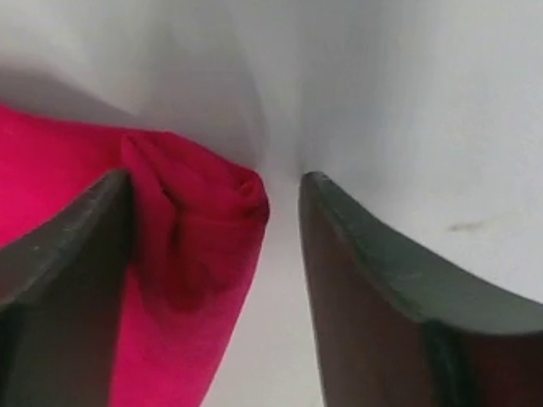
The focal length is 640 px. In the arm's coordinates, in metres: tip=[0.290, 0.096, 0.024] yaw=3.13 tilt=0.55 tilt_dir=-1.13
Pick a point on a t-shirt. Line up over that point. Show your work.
T-shirt: pixel (188, 206)
Where the gripper would land: (214, 184)
Gap right in the picture ≈ -0.005 m
Gap up in the picture ≈ -0.003 m
Picture right, in the arm's axes = (cos(yaw), sin(yaw)) = (cos(3.13), sin(3.13)) = (-1.000, 0.012)
Picture up, in the arm's axes = (-sin(yaw), cos(yaw)) = (-0.012, -1.000)
Move = gap right · picture right + gap up · picture up = -0.005 · (-1.000, 0.012) + (-0.003) · (-0.012, -1.000) = (0.005, 0.003) m
Goal = tip + move = (0.290, 0.096) + (0.005, 0.003) = (0.295, 0.099) m
Distance to move = √(0.005² + 0.003²) = 0.006 m
Lined up to begin with (within 0.02 m)? 0.006 < 0.02, so yes
